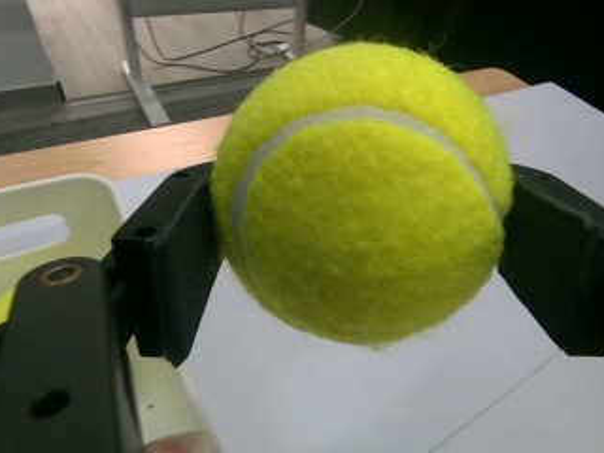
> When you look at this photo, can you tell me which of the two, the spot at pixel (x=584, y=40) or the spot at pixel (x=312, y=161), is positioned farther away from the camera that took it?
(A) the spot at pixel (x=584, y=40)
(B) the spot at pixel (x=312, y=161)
(A) the spot at pixel (x=584, y=40)
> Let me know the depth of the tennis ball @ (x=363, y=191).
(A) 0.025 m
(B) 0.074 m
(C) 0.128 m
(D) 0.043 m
(B) 0.074 m
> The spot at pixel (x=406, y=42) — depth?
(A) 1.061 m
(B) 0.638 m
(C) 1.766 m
(C) 1.766 m
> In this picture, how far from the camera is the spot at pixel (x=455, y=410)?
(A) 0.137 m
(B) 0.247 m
(B) 0.247 m
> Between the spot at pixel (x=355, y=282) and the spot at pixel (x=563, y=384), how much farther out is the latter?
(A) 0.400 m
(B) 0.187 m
(B) 0.187 m
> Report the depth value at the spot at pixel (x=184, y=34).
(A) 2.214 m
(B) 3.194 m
(A) 2.214 m
